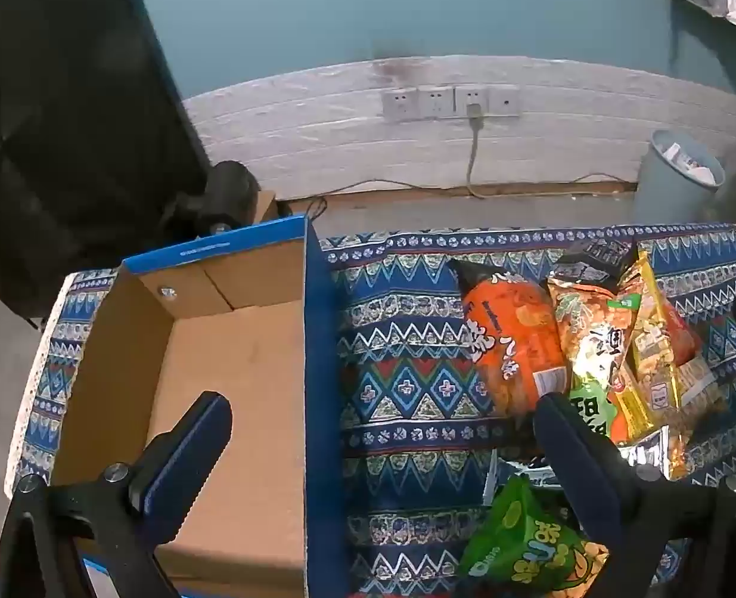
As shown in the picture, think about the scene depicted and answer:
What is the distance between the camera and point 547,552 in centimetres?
17.3

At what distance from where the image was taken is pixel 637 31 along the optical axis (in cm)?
50.9

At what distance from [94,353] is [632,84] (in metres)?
1.165

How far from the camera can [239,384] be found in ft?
1.160

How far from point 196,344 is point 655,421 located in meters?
0.472

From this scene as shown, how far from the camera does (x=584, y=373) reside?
22.3cm

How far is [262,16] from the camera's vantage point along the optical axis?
0.591 metres

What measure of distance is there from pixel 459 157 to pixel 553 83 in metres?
0.321

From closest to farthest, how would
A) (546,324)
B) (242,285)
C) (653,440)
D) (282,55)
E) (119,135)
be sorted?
1. (653,440)
2. (546,324)
3. (242,285)
4. (119,135)
5. (282,55)

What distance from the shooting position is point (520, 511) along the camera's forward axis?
0.203m

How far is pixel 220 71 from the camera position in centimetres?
69.4

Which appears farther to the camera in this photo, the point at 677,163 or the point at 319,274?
the point at 677,163

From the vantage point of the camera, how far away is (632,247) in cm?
28.1

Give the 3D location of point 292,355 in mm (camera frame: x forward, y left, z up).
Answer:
(365, 77, -57)

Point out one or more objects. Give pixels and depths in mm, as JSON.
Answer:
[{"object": "empty cardboard box", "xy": [234, 363], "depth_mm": 368}, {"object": "patterned cloth", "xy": [407, 363], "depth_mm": 317}]

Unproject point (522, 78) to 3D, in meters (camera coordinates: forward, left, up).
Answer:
(0.687, -0.359, 0.513)

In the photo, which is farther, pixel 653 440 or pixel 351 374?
pixel 351 374

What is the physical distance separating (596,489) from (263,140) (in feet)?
3.193
